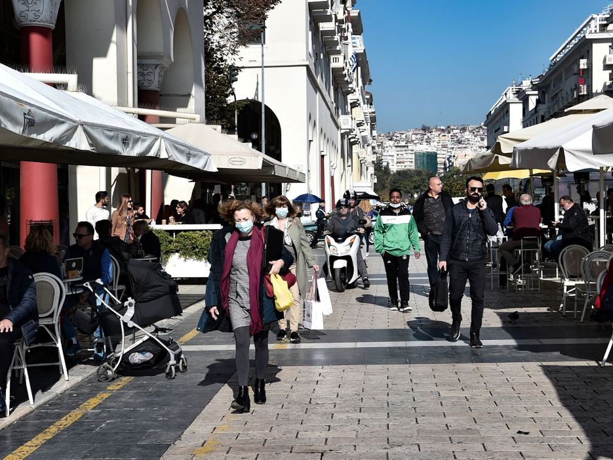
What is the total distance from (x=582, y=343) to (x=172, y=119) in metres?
14.7

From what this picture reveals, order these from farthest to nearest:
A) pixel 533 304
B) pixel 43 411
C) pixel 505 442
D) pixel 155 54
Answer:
1. pixel 155 54
2. pixel 533 304
3. pixel 43 411
4. pixel 505 442

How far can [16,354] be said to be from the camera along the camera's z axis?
293 inches

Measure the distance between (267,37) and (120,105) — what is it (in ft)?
90.5

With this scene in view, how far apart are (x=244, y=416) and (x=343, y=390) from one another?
1.12m

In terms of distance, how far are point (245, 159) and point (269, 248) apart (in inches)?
375

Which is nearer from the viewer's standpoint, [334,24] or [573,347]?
[573,347]

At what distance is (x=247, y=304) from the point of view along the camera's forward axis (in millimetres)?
6938

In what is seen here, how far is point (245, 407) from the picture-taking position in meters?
6.70

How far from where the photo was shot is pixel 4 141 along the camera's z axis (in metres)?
7.25

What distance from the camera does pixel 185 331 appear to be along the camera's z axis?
11.1 meters

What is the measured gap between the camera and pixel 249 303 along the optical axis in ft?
22.8

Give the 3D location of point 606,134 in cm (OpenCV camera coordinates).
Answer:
(278, -89, 802)

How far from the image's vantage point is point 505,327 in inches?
429

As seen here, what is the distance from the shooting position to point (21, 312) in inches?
266

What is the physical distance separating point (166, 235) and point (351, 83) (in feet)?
209

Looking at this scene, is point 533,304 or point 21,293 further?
point 533,304

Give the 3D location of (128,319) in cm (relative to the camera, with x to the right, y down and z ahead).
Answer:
(-168, 85, 820)

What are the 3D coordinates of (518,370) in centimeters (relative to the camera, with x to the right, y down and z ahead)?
(200, 132, 814)

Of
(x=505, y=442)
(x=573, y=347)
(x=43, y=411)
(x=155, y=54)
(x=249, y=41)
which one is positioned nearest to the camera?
(x=505, y=442)

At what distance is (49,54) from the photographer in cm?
1404

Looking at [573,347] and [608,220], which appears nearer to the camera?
[573,347]

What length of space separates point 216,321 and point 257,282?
1.58ft
